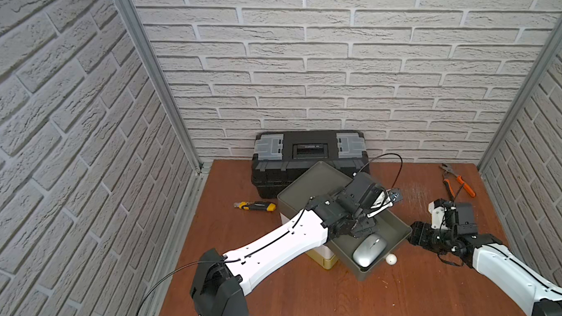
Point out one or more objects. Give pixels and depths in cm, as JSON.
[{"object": "yellow black utility knife", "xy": [245, 205], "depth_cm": 108.5}, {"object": "orange handled pliers", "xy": [446, 172], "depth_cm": 120.7}]
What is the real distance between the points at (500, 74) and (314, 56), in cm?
59.9
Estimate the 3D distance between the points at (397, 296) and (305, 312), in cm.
27.7
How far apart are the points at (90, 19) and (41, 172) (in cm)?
38.6
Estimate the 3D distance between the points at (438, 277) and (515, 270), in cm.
41.8
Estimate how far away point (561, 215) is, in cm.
84.9
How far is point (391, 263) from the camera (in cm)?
78.2
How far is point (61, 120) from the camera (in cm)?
61.2
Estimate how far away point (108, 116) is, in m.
0.753
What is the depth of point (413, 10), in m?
0.817
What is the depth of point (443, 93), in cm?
102.1
